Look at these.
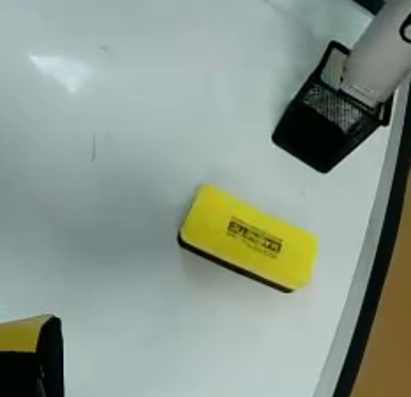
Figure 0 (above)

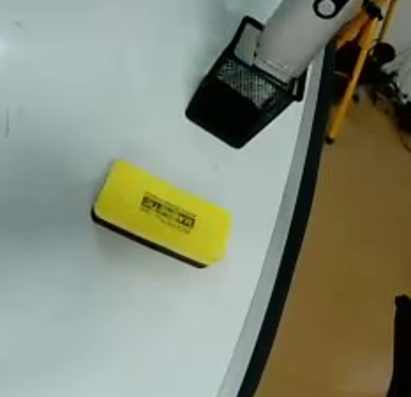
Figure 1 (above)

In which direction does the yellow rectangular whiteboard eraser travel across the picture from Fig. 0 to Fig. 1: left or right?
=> left
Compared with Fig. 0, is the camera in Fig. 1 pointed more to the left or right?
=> right
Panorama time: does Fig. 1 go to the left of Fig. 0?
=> no
